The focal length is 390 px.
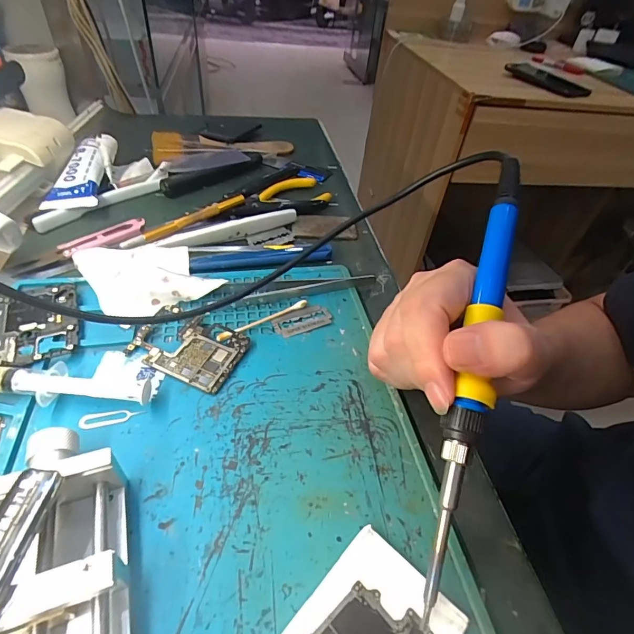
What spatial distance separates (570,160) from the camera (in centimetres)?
77.6

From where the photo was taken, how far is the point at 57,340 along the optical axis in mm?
243

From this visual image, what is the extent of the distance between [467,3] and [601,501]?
3.518ft

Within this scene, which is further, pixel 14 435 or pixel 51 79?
pixel 51 79

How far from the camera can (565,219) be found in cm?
118.5

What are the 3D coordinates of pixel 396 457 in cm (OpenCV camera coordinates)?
(4.3, 7.6, 21.2)

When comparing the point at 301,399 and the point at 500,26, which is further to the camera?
the point at 500,26

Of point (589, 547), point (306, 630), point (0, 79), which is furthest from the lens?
point (0, 79)

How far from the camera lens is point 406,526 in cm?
18.8

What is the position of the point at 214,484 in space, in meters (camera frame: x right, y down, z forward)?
(-0.051, 0.083, 0.195)

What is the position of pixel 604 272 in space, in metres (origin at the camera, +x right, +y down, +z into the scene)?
(1.005, -0.155, 1.375)

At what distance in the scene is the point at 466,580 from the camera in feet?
0.568

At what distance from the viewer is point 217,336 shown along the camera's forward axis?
0.261 metres

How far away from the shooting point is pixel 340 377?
0.247 meters

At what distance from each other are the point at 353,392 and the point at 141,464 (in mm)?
122

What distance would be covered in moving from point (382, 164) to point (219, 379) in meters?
1.046

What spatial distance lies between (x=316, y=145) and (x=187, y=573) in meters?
0.473

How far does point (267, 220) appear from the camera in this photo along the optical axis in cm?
35.1

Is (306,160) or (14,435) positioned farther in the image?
(306,160)

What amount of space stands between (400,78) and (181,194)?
2.309ft

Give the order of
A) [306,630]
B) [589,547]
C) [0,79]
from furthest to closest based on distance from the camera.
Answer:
[0,79]
[589,547]
[306,630]

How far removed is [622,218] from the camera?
4.005 ft

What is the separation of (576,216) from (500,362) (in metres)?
1.291
